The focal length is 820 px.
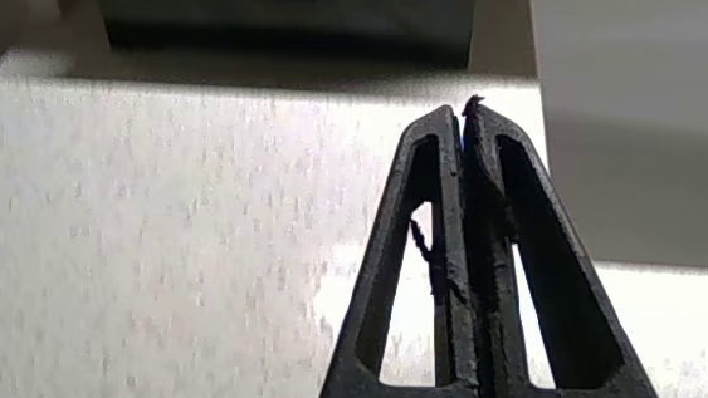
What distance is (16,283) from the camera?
0.360 m

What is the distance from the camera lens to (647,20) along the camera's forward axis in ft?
1.950

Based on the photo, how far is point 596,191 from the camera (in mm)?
584

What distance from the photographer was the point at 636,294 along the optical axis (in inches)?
13.57

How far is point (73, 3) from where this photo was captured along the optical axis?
0.528m

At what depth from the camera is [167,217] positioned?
38.6 centimetres

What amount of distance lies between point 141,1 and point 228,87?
7.2 cm

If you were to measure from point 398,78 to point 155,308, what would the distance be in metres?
0.198

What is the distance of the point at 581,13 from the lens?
59.7cm

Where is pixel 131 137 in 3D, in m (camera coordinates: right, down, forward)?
(-0.116, -0.033, 0.431)

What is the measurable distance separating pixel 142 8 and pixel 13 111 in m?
0.091

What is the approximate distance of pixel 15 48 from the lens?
49.8 cm

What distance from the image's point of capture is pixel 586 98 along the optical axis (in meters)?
0.637

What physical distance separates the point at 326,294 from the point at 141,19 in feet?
0.730

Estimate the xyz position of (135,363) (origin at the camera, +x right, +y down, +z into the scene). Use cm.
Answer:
(-8.6, 6.4, 32.6)

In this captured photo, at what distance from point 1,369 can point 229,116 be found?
17.5 cm

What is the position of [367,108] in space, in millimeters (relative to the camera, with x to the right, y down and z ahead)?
(7, -50, 446)

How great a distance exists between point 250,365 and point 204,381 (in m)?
0.018
